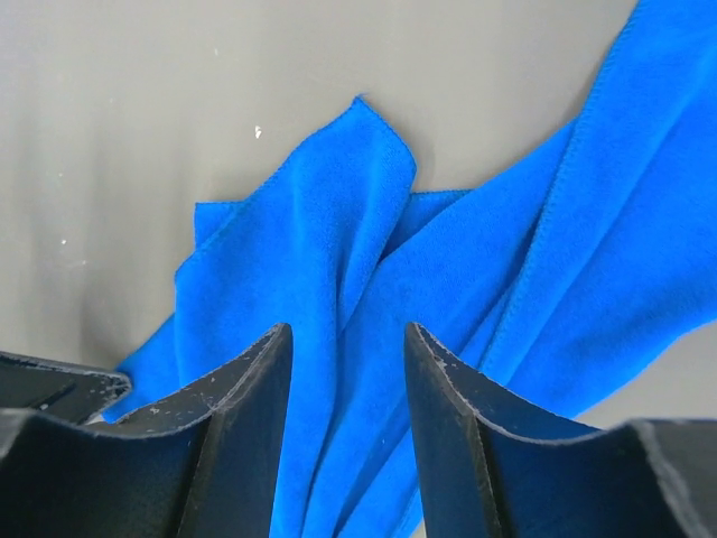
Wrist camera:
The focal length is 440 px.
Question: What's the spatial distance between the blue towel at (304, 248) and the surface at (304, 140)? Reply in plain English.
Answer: Approximately 6.3 centimeters.

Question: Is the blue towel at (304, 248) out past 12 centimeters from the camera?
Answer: yes

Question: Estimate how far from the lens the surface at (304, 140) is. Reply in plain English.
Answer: Roughly 25.4 centimeters.

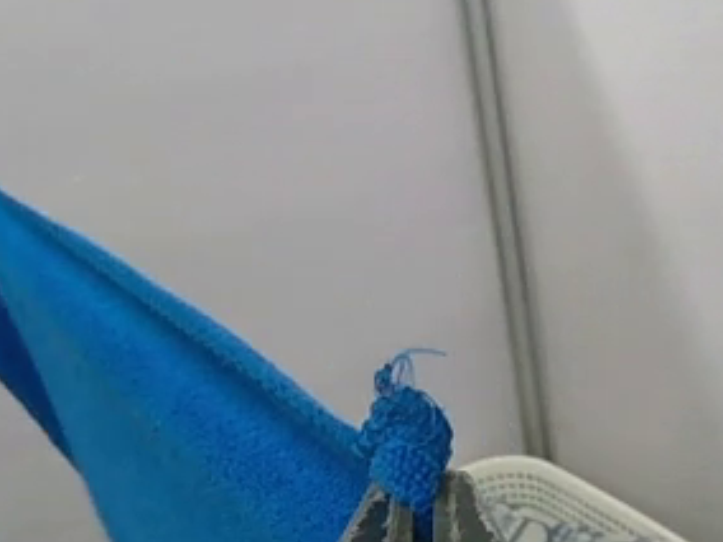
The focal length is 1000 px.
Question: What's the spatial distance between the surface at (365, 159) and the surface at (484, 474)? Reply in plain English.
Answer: Approximately 38.9 centimeters.

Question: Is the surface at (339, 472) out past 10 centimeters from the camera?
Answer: yes

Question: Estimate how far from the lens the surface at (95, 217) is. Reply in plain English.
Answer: Roughly 88.3 centimeters.

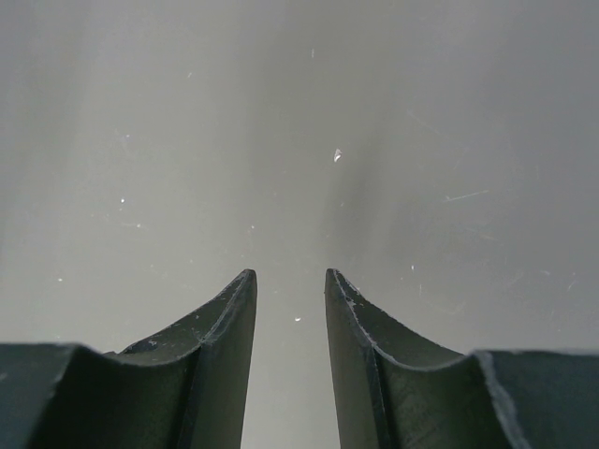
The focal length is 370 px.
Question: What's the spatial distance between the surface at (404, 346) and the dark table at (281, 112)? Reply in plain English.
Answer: Approximately 17.2 centimeters.

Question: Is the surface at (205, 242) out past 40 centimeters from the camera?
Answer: no

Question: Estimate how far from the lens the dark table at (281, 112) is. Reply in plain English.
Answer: Roughly 21.7 centimeters.

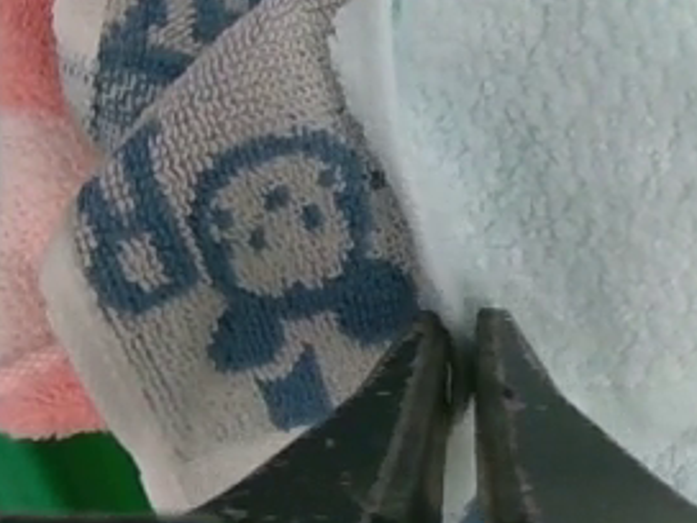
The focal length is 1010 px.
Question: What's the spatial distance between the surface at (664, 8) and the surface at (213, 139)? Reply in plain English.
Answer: Approximately 6.1 centimeters.

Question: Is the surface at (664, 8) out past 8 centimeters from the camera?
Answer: yes

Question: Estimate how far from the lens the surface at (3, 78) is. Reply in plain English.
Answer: Roughly 18.0 centimeters.

